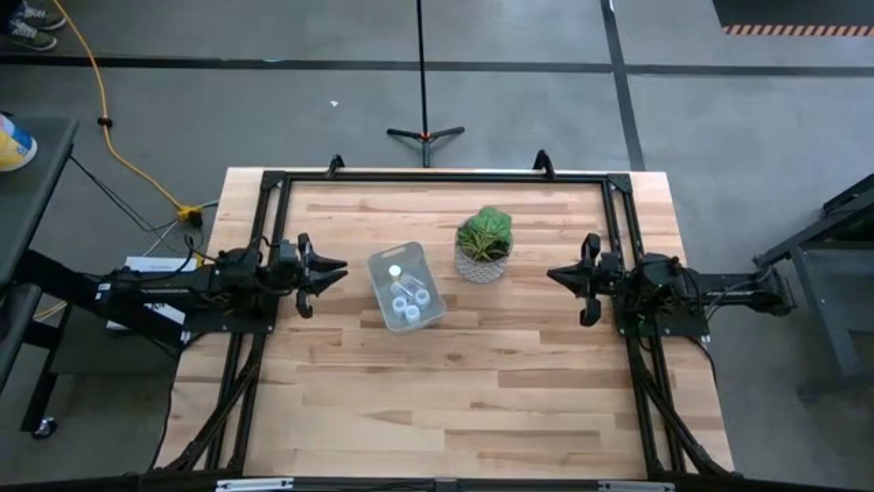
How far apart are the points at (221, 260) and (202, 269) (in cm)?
10.3
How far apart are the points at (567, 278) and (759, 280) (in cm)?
37.8
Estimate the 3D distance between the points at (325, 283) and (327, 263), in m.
0.04
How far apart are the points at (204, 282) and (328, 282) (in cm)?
23.9
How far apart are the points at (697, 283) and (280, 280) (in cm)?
81.9
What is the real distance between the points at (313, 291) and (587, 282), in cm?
54.8
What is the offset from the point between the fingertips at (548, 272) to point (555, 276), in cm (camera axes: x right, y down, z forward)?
1.2, 0.8, -0.8
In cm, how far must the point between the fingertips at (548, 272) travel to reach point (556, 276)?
1.9
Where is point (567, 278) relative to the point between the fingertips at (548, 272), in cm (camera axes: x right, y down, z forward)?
3.3, 1.0, -2.0
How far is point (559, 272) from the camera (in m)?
0.89
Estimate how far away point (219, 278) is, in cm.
85.4
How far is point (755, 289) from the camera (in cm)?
85.1
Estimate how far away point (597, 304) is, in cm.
82.7
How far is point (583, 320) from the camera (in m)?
0.84
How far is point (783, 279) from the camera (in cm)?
90.8
